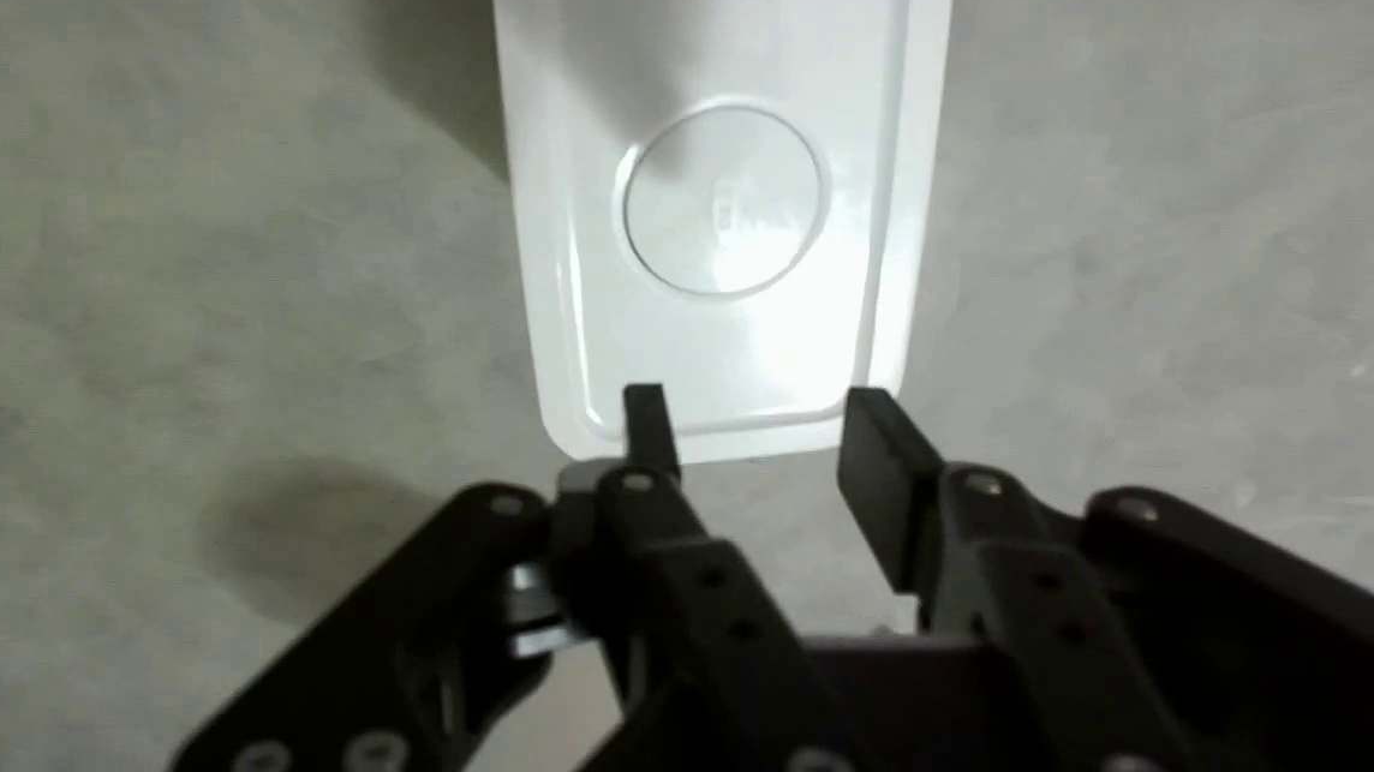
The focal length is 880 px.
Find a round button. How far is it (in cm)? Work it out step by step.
Position in the image: (723, 202)
Endpoints: (654, 275), (794, 126)
Apparent size = √((794 - 654)² + (275 - 126)²) = 204 px
Physical size ≈ 5.2 cm
Depth = focal length · physical size / apparent size = 880 · 5.2 / 204 = 22.4 cm
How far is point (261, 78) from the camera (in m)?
0.36
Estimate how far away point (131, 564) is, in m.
0.48
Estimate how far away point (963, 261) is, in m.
0.42
